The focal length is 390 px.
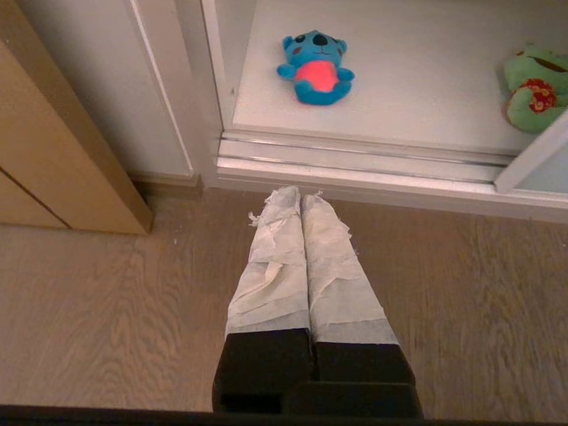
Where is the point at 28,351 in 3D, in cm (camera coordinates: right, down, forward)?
(-46.4, 25.1, 66.2)

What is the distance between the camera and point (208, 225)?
78.3cm

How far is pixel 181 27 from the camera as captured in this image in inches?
18.35

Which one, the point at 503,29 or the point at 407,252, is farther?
the point at 503,29

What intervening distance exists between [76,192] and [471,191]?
714 mm

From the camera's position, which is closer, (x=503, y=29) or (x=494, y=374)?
(x=494, y=374)

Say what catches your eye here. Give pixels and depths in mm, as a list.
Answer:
- green frog plush (535, 86): 766 mm
- wooden floor (59, 308): 697 mm

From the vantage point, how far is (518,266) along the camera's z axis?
774 mm

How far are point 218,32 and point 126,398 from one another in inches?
24.67

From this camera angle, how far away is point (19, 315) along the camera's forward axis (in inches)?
27.11

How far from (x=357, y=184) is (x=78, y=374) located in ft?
2.044

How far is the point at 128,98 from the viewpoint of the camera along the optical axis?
0.560 metres

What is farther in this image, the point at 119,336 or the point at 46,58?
the point at 119,336

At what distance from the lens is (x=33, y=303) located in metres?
0.699

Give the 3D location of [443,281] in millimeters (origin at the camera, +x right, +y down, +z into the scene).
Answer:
(305, 133, 755)

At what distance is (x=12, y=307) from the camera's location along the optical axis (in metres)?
0.694

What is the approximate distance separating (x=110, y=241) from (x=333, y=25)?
70.3cm

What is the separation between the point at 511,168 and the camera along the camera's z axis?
72.6 centimetres
